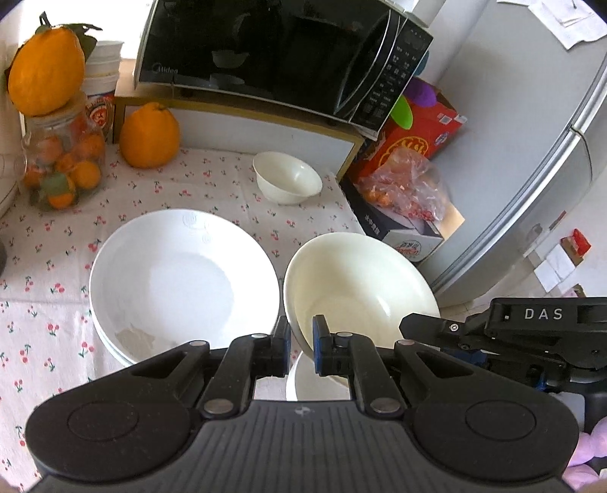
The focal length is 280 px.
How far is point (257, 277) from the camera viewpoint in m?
0.272

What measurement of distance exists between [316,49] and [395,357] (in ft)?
1.452

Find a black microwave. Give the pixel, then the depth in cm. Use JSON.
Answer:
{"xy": [273, 52], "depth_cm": 33.6}

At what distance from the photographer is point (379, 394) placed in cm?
6.3

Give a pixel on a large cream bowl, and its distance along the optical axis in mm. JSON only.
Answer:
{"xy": [360, 280], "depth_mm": 198}

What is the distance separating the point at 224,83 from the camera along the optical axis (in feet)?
1.146

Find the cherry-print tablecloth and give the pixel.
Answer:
[57, 273]

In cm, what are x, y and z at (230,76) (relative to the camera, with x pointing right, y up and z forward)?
(-10.5, 26.7, 34.4)

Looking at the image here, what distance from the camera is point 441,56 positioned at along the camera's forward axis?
667 millimetres

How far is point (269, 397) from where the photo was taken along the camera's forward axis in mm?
235

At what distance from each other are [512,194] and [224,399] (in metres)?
0.819

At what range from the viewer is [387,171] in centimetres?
72.2

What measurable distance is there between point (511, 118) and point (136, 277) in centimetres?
90.6

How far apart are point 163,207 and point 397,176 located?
23.61 inches

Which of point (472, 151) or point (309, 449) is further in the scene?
point (472, 151)

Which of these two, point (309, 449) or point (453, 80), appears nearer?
point (309, 449)

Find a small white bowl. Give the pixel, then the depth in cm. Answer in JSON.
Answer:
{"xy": [286, 176], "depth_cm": 45.8}

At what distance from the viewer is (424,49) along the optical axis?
0.369 metres

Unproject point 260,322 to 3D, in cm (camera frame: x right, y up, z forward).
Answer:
(-3.7, -5.6, 24.2)

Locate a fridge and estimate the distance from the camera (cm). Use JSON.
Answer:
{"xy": [531, 151], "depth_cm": 52.3}

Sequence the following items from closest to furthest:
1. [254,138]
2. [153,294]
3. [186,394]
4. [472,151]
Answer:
[186,394]
[153,294]
[254,138]
[472,151]

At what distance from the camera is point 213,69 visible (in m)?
0.324
